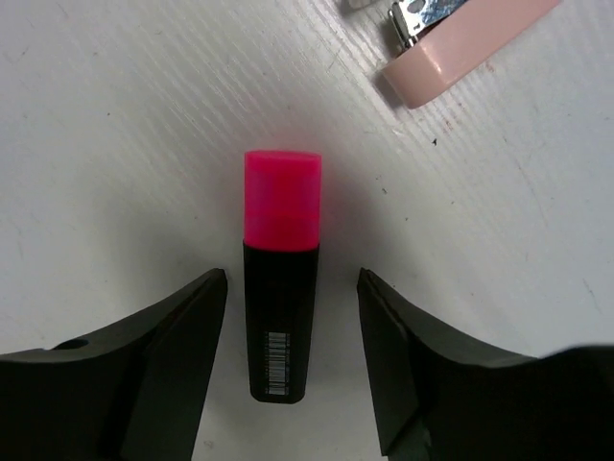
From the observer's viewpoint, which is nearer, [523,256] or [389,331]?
[389,331]

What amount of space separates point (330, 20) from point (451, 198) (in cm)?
7.4

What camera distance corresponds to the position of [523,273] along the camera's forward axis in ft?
0.479

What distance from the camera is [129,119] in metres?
0.133

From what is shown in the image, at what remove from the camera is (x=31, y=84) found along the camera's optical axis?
0.131m

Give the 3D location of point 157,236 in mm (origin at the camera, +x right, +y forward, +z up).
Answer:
(-59, 148, 0)

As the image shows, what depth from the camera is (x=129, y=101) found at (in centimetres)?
13.1

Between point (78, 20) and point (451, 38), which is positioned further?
point (78, 20)

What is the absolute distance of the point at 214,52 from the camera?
0.125 meters

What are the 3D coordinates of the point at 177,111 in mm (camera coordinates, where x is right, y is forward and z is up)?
(-46, 132, 44)

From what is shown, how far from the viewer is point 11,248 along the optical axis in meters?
0.153

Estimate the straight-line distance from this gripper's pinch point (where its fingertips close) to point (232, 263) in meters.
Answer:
0.024

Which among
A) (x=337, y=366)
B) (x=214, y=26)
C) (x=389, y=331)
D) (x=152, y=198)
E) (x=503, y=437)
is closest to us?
(x=503, y=437)

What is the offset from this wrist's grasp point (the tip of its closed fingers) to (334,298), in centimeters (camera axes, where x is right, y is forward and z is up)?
(1.7, 0.4, -0.9)

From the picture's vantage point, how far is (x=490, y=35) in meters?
0.099

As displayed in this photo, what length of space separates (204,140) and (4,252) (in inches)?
3.92

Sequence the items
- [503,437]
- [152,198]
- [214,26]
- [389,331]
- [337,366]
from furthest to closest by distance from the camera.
[337,366], [152,198], [214,26], [389,331], [503,437]

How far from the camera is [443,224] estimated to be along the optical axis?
0.462 ft

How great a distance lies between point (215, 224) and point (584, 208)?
0.452 ft

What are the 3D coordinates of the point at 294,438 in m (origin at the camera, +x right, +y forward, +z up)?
(-0.006, 0.181, -0.098)

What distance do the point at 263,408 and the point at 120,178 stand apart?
119 millimetres

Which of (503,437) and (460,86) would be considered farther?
(460,86)

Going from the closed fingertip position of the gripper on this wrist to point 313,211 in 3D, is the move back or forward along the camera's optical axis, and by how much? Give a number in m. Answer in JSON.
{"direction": "back", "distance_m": 0.020}

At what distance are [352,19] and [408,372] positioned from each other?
4.18 inches

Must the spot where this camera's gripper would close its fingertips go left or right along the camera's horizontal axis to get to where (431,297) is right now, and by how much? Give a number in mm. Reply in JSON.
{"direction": "right", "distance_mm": 56}

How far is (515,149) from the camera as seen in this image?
0.130m

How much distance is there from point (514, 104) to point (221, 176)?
0.344 feet
